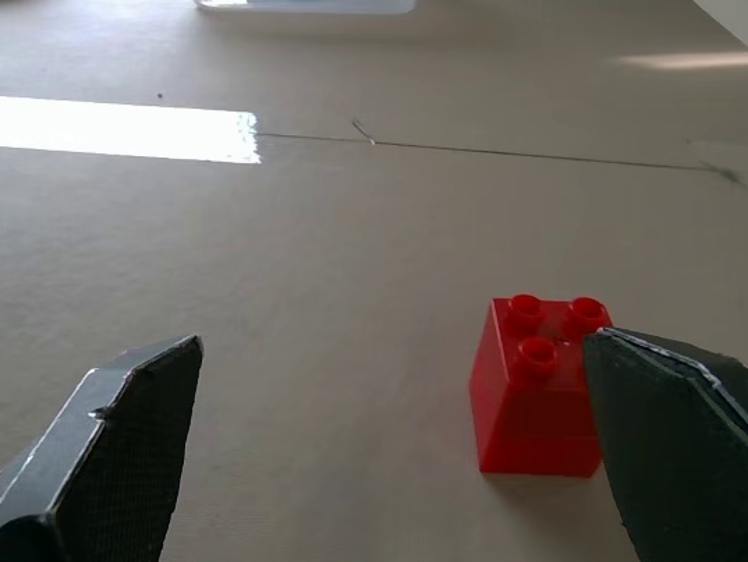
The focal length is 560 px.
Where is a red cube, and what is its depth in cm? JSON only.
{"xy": [536, 388], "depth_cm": 12.4}
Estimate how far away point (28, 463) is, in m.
0.061
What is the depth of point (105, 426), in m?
0.065
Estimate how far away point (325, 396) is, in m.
0.158
